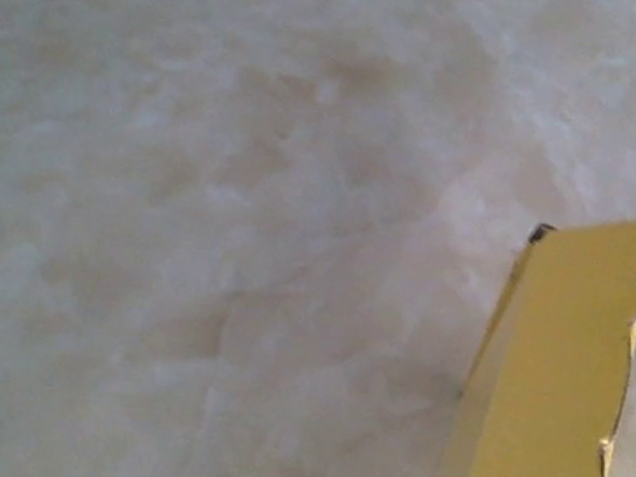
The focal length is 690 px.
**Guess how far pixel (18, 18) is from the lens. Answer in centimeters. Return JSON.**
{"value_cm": 37.8}

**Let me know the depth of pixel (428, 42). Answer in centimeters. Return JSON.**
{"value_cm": 37.9}

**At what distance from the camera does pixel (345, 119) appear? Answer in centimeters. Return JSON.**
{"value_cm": 35.2}

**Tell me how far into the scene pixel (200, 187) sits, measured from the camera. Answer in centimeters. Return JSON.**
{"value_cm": 32.9}

